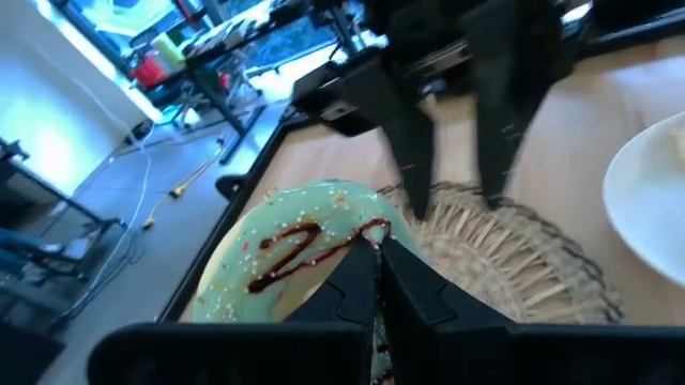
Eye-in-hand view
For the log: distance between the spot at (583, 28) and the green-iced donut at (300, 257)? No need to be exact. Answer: 504 mm
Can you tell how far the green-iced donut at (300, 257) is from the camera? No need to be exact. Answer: 113 mm
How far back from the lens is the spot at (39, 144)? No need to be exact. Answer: 4238 mm
